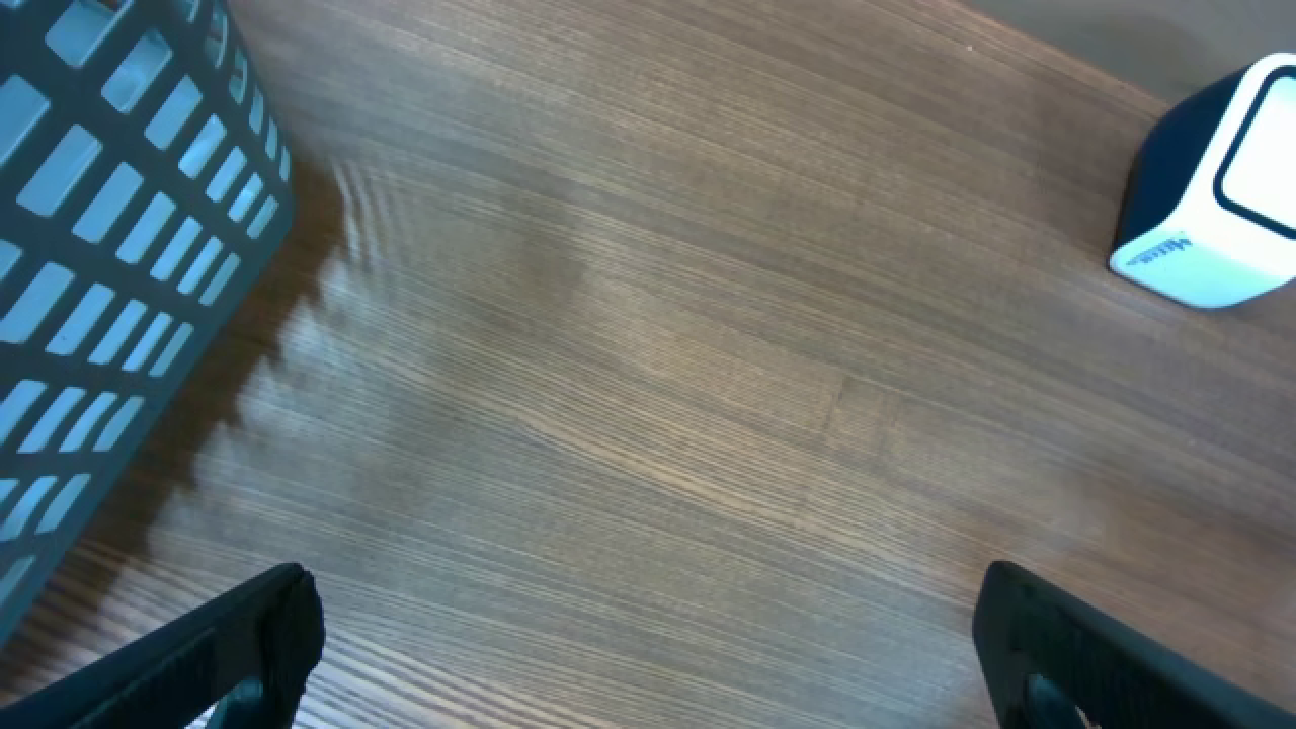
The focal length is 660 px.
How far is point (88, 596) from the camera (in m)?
0.30
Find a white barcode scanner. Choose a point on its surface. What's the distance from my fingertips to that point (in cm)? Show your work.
Where the fingertips would meet: at (641, 599), depth ≈ 9.5 cm
White barcode scanner: at (1207, 215), depth ≈ 37.0 cm
Ahead = object depth - fingertip depth = 37.0 - 9.5 = 27.5 cm
Right of the fingertips ≈ 32.0 cm
Down from the fingertips ≈ -12.0 cm
Total distance = √(ahead² + right² + down²) = √(27.5² + 32.0² + (-12.0)²) = 43.9 cm
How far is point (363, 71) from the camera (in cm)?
37.1
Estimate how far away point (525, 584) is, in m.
0.34
